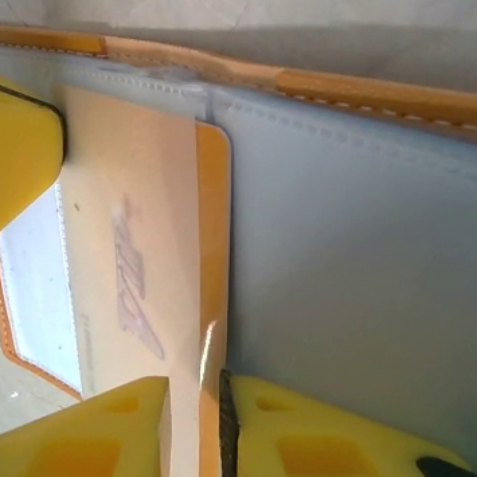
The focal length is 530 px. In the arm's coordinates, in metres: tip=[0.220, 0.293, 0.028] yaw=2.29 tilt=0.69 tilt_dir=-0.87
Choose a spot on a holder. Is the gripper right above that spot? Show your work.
Holder: at (410, 285)
Where the gripper would land: (227, 375)
Offset right in the picture ≈ 0.030 m
Offset up in the picture ≈ 0.034 m
Picture right, in the arm's axes = (cos(yaw), sin(yaw)) = (cos(2.29), sin(2.29)) = (-0.659, 0.752)
Picture up, in the arm's axes = (-sin(yaw), cos(yaw)) = (-0.752, -0.659)
Move = offset right × picture right + offset up × picture up = 0.030 × (-0.659, 0.752) + 0.034 × (-0.752, -0.659) = (-0.045, 0.000) m
Goal = tip + move = (0.220, 0.293) + (-0.045, 0.000) = (0.175, 0.293) m
Length of the move = √((-0.045)² + 0.000²) = 0.045 m
Lined up (within 0.02 m)? 0.045 ≥ 0.02, so no
